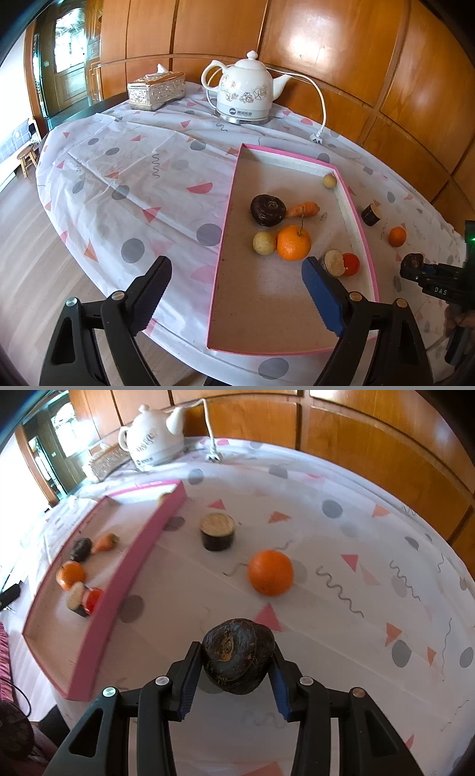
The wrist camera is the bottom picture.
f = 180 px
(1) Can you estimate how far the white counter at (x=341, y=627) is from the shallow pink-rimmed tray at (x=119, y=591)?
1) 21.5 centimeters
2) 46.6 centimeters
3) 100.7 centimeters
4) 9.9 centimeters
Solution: 1) 21.5 centimeters
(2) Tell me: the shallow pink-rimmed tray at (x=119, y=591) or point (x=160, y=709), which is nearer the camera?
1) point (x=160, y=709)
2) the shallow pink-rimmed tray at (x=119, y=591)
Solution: 1) point (x=160, y=709)
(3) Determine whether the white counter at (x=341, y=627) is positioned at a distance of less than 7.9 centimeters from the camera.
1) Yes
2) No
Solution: 2) No
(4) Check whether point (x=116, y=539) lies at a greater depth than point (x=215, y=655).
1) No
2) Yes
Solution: 2) Yes
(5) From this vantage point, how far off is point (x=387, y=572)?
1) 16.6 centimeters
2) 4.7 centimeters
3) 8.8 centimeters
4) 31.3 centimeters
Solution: 1) 16.6 centimeters
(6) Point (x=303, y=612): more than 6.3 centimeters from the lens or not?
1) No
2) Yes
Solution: 2) Yes
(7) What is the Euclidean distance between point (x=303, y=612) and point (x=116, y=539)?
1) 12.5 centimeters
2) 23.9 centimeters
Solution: 2) 23.9 centimeters
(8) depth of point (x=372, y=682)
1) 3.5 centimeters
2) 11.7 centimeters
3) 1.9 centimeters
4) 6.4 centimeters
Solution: 2) 11.7 centimeters
